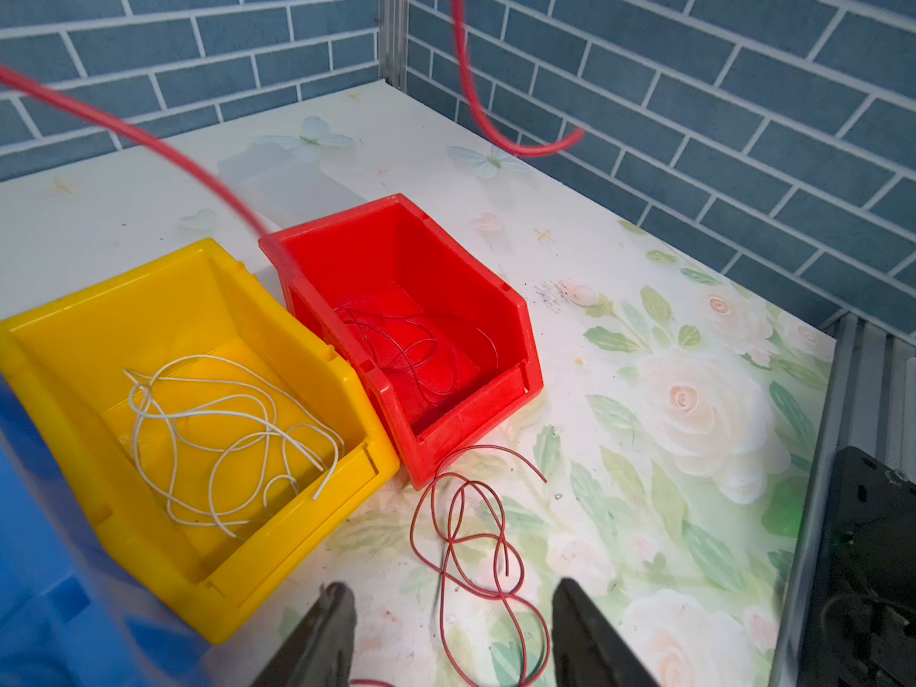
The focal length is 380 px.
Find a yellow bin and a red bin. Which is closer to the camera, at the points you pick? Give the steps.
Yellow bin: at (296, 350), depth ≈ 22.1 cm
Red bin: at (514, 333), depth ≈ 26.4 cm
Compare the depths: 22.1 < 26.4
Answer: yellow bin
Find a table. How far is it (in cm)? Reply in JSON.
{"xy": [657, 310], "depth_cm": 39.4}
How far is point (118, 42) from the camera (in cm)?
38.8
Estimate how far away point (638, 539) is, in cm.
25.8
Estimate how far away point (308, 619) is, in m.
0.068
